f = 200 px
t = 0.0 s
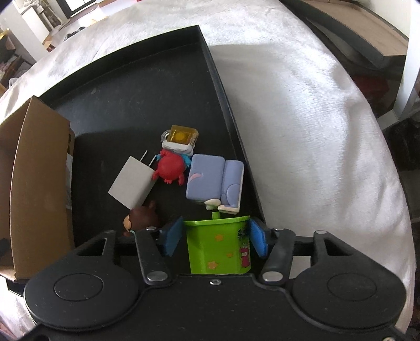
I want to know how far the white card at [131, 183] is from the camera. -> 6.8 inches
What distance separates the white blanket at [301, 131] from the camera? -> 7.1 inches
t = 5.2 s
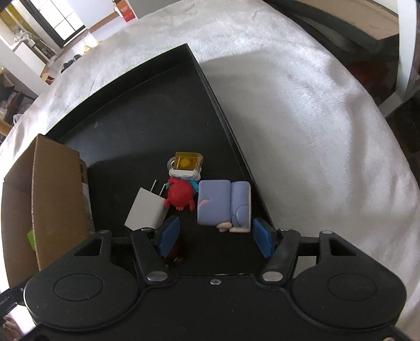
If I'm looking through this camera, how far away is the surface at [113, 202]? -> 8.2 inches
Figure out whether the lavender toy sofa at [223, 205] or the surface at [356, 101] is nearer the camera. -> the lavender toy sofa at [223, 205]
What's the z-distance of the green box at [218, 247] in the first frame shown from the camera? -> 4.6 inches
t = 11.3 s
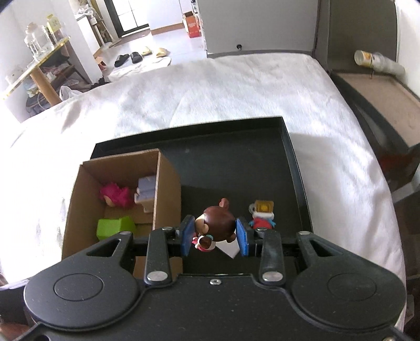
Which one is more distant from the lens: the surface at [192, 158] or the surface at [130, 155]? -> the surface at [192, 158]
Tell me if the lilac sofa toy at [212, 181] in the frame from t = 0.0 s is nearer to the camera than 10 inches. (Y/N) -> Y
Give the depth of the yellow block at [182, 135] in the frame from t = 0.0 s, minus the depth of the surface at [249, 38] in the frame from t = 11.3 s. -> -40.3 inches
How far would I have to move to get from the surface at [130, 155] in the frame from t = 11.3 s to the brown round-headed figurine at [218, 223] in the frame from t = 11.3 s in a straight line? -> 7.2 inches
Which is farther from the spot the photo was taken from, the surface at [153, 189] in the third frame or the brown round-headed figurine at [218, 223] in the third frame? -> the surface at [153, 189] in the third frame
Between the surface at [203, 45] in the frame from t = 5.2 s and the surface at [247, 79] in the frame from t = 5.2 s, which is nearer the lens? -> the surface at [247, 79] in the frame from t = 5.2 s
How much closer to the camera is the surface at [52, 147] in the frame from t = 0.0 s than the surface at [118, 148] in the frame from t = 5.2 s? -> 3.2 inches
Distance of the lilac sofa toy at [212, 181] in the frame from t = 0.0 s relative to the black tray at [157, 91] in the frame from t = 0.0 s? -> 5.8 inches
